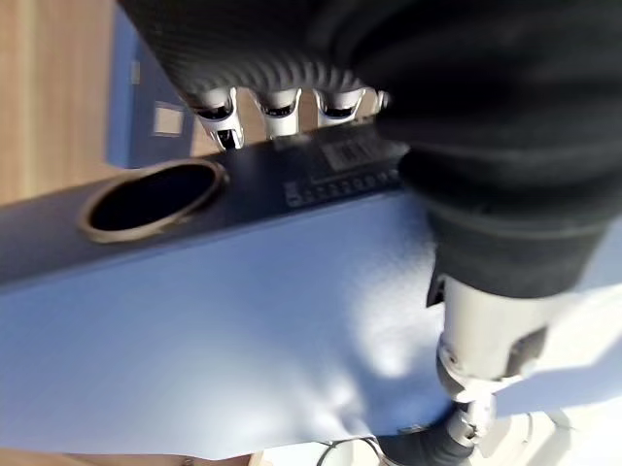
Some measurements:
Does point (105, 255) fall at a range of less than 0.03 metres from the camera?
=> Nope.
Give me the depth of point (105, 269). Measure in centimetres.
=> 7.0 centimetres.
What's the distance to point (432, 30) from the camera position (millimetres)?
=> 41 millimetres.
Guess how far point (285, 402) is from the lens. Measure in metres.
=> 0.145 metres.
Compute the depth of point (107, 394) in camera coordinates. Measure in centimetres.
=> 12.4 centimetres.
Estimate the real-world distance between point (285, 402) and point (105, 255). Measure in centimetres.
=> 11.2 centimetres.
